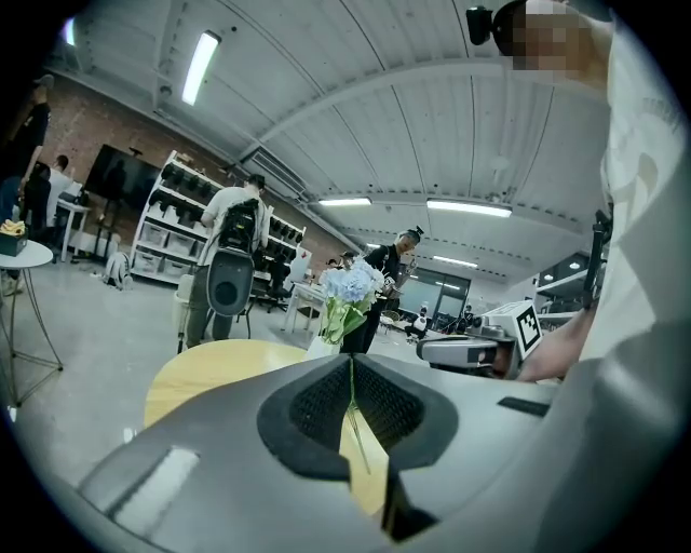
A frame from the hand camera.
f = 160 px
The spot at 486,220 to the spot at 285,274, how far in meters? A rough figure will do. Leave out the unit.
4.0
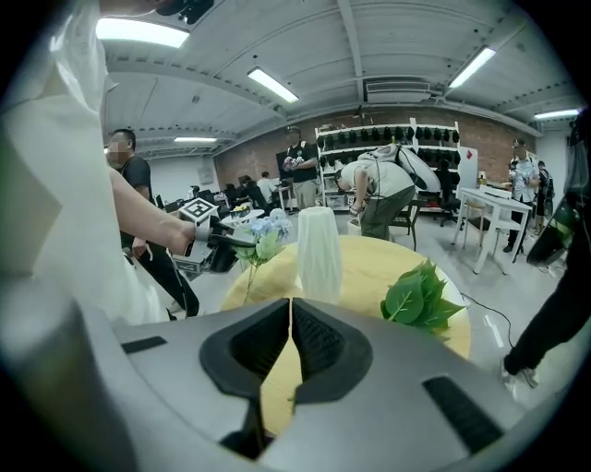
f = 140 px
The spot at 189,236 to the spot at 374,235, how far in meters? A rough figure will do. Leave out the unit.
1.3
